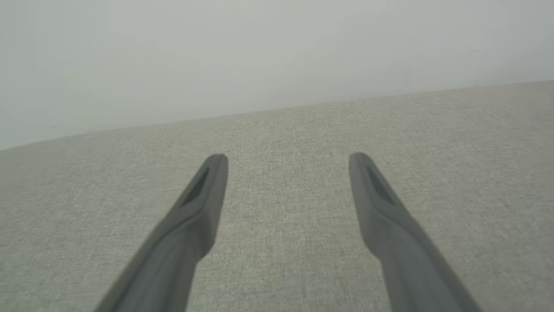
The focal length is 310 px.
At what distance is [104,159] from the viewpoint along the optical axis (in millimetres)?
310

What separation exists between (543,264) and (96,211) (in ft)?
0.928

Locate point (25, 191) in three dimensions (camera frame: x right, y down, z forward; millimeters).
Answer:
(-219, 31, 282)

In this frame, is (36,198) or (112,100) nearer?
(36,198)

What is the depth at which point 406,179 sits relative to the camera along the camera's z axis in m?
0.213

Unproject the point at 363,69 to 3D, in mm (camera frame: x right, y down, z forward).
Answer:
(148, -147, 506)

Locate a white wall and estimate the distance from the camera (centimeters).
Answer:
(277, 19), 46.3 centimeters

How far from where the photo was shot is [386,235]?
7.4 centimetres

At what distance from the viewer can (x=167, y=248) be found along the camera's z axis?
0.073 metres

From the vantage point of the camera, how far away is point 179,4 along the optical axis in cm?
45.3

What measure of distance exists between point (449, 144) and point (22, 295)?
306mm

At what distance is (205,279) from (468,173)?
18.5 cm

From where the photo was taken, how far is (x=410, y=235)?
70 millimetres

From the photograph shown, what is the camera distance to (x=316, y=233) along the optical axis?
18.6 centimetres

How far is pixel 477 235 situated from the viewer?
0.166m

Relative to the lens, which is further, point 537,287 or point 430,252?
point 537,287

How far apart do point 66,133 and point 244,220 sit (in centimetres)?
52.9

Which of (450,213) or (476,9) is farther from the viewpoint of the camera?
(476,9)
